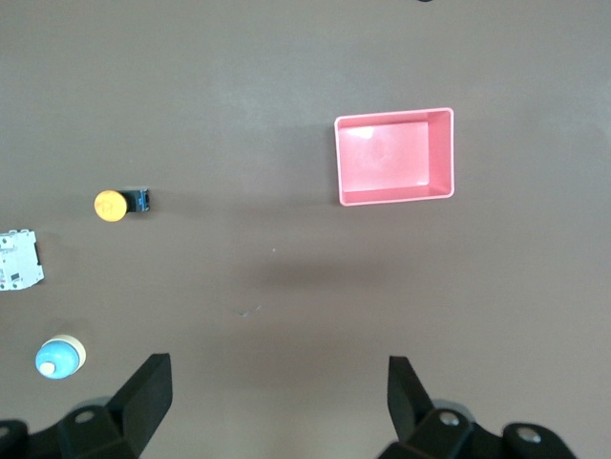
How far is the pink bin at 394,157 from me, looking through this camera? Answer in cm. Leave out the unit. 52.2
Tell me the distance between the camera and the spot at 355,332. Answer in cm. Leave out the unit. 57.5
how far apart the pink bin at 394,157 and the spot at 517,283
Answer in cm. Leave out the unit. 27.5
